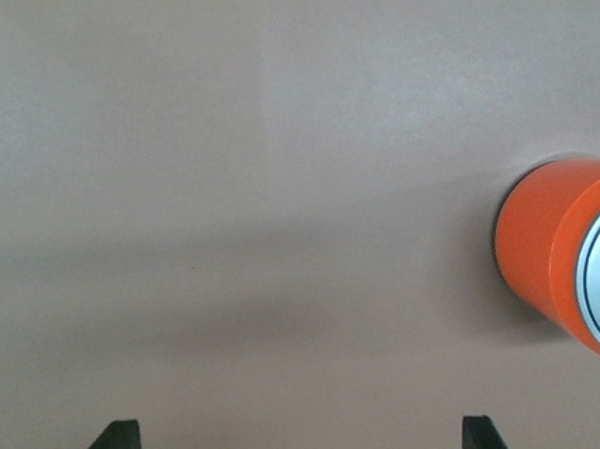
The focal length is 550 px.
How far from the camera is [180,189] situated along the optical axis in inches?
25.12

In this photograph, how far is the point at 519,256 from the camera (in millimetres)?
541

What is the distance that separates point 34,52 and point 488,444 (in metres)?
0.653

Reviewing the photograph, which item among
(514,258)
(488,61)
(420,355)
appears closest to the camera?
(514,258)

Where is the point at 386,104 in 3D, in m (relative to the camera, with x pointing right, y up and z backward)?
(0.098, 0.135, -0.609)

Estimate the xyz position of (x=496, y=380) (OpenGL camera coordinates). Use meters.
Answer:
(0.239, -0.190, -0.645)

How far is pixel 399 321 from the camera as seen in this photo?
0.643 meters

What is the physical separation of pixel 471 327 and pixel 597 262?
0.786 feet

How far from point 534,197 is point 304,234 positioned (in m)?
0.255

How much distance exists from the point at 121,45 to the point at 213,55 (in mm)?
102

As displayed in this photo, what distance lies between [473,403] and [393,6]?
0.476 m

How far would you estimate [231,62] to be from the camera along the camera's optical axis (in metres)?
0.614

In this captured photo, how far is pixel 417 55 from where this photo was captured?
599 mm

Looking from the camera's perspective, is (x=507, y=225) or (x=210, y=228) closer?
(x=507, y=225)

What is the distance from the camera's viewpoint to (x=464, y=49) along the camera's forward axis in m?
0.595

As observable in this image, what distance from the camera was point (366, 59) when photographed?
0.603m

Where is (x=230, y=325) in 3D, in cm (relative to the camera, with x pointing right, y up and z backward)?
(-8.2, -12.1, -65.7)

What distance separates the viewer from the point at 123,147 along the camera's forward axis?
63.6cm

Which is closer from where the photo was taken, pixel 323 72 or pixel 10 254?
pixel 323 72

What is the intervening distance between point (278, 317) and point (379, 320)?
0.121 meters

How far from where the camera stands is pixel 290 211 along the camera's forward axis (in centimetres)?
63.3

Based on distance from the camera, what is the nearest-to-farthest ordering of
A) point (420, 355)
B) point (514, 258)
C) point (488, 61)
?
point (514, 258), point (488, 61), point (420, 355)
